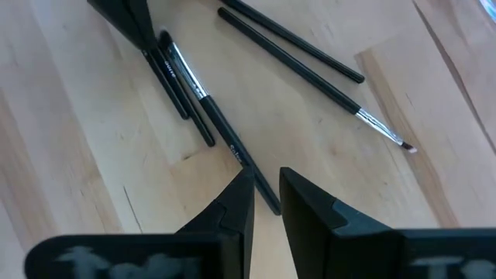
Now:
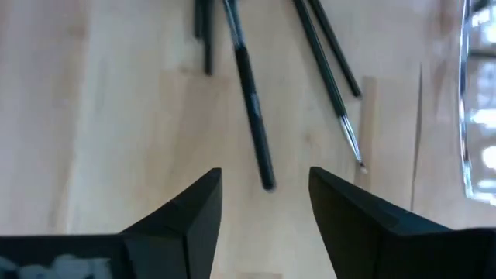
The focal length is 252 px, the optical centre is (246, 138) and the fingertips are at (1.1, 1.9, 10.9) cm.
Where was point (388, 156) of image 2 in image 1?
[433, 117]
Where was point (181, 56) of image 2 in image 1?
[180, 145]
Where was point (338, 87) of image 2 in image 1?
[333, 85]
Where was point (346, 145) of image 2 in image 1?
[376, 134]
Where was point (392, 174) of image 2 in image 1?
[450, 135]
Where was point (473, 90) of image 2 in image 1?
out of view
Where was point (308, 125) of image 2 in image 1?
[326, 137]
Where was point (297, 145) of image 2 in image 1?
[326, 162]
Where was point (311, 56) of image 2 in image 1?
[290, 71]
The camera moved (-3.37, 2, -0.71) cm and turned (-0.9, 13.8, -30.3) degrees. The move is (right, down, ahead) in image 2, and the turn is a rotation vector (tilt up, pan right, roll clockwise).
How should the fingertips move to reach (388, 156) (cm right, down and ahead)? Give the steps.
In image 1: (433, 117)
Lens distortion: small
With the camera's turn undone = (433, 117) rotated by (0.9, -13.8, 30.3) degrees = (342, 186)
Shift in x = 342 - 388 = -46 px
Pixels from centre = 342 - 246 = 96 px
Depth = (focal length · move right - pixels from centre · move ahead) / shift = (252 · (-3.37) - 96 · (-0.71)) / (-46) = (-849.24 - (-68.16)) / (-46) = -781.08 / (-46) = 17.0 cm
Right of the camera = (x - centre x) · depth / focal length = (388 - 246) · 17.0 / 252 = 9.6 cm
Down from the camera = (y - centre y) · depth / focal length = (156 - 138) · 17.0 / 252 = 1.2 cm
From the fingertips = (right, down, depth) - fingertips = (9.6, 1.2, 17.0) - (1.1, 1.9, 10.9) = (8.5, -0.7, 6.1) cm
Between the fingers? no
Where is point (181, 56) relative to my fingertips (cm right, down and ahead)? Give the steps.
In image 1: (180, 145)
Lens distortion: small
With the camera's turn undone = (180, 145) rotated by (0.9, -13.8, 30.3) degrees = (120, 87)
Shift in x = 120 - 181 = -61 px
Pixels from centre = 120 - 246 = -126 px
Depth = (focal length · move right - pixels from centre · move ahead) / shift = (252 · (-3.37) - (-126) · (-0.71)) / (-61) = (-849.24 - 89.46) / (-61) = -938.7 / (-61) = 15.4 cm
Right of the camera = (x - centre x) · depth / focal length = (181 - 246) · 15.4 / 252 = -4.0 cm
Down from the camera = (y - centre y) · depth / focal length = (56 - 138) · 15.4 / 252 = -5.0 cm
From the fingertips = (right, down, depth) - fingertips = (-4.0, -5.0, 15.4) - (1.1, 1.9, 10.9) = (-5.1, -6.9, 4.5) cm
Between the fingers? no
